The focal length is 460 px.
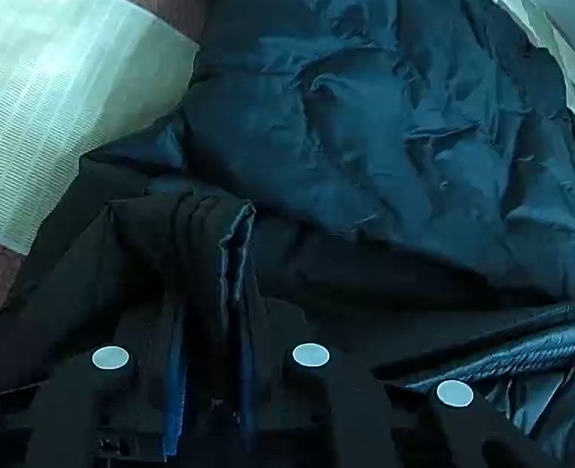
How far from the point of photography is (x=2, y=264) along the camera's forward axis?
0.354 ft

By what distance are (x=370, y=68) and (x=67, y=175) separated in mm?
116

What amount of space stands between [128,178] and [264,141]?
42mm

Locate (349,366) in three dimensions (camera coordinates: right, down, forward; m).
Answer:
(0.011, 0.023, 0.080)

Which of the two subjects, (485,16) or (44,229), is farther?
(485,16)

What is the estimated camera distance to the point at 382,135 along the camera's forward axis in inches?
6.47

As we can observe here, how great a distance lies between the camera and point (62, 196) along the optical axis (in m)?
0.123

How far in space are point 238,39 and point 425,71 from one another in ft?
0.312

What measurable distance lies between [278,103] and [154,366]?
0.094m

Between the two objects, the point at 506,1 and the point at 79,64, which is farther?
the point at 506,1

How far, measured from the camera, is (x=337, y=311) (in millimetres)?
153

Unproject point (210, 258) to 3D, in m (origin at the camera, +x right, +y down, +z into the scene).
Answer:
(-0.016, 0.005, 0.095)

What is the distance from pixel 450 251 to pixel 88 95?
143 millimetres

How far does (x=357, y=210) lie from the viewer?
0.151m

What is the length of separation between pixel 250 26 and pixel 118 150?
6.2 centimetres

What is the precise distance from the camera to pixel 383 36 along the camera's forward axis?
184 mm

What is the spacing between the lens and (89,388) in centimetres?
6.8

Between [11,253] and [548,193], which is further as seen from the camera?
[548,193]

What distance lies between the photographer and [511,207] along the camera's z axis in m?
0.212

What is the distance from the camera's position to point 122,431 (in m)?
0.066

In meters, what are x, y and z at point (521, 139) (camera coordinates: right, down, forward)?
(0.135, -0.048, 0.239)

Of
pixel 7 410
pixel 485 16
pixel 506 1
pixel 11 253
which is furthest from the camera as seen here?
pixel 506 1

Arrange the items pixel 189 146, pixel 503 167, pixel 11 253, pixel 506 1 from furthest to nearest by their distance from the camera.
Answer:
1. pixel 506 1
2. pixel 503 167
3. pixel 189 146
4. pixel 11 253
